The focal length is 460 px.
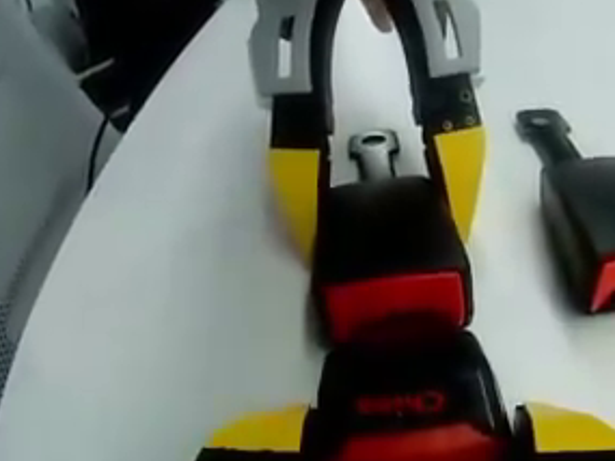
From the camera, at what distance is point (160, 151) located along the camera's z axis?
34.4cm

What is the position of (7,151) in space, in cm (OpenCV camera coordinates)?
(-23.4, -5.5, 29.1)

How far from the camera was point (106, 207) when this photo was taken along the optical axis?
297mm

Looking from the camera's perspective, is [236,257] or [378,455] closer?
[378,455]

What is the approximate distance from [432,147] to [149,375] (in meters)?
0.15

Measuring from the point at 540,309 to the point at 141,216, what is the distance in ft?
0.76

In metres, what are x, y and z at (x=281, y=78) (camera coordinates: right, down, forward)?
(-0.012, -0.063, 0.184)

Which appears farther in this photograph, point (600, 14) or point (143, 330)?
point (600, 14)

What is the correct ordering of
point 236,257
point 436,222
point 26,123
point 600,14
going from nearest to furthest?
point 436,222 < point 236,257 < point 26,123 < point 600,14

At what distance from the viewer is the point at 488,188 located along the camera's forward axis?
21.9 cm

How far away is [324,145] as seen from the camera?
188 mm

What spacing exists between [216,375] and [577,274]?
142mm

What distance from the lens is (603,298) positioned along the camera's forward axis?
13.6cm

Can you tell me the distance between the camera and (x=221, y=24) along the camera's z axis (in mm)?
700

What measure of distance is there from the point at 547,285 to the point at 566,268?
0.01 meters

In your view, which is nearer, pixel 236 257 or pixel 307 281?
pixel 307 281

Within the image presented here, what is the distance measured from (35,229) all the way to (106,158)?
0.09 m

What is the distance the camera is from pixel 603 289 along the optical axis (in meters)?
0.13

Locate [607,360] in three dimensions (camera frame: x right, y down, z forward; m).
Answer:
(0.102, 0.048, 0.130)

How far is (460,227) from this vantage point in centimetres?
18.2

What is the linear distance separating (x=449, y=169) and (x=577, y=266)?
6.5 cm

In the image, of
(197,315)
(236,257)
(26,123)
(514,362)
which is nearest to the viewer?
(514,362)

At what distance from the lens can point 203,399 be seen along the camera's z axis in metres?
0.16
